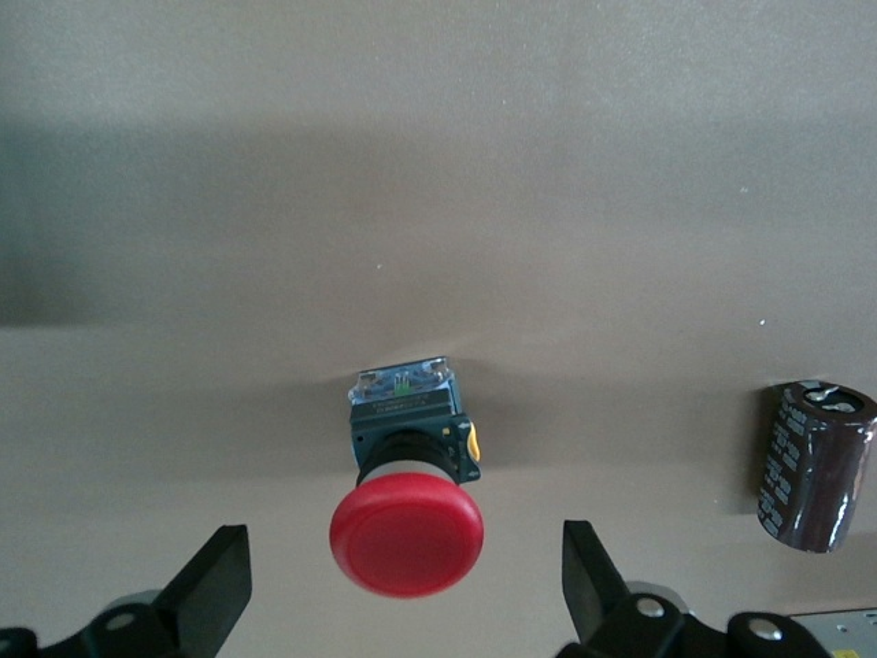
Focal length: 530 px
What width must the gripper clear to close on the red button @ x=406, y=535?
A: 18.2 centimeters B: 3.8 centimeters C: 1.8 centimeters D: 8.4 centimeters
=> B
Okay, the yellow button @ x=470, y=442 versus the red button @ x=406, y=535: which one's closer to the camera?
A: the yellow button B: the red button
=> B
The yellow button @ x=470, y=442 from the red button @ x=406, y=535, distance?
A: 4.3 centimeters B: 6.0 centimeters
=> A
